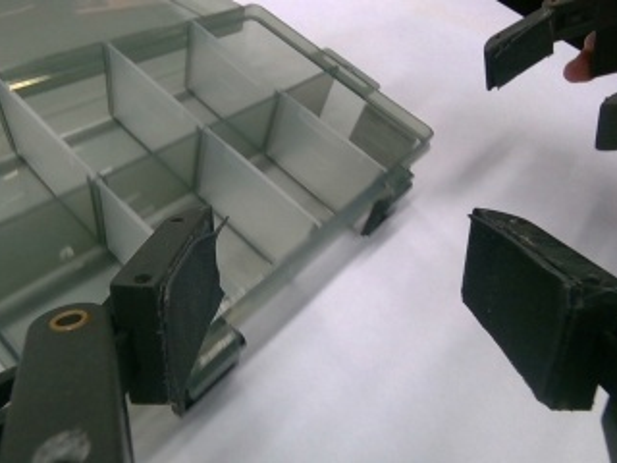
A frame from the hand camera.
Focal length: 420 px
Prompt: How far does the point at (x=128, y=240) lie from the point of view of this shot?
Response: about 0.147m

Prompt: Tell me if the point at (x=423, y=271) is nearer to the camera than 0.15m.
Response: no

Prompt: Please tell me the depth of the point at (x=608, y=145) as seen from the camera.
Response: about 0.163m

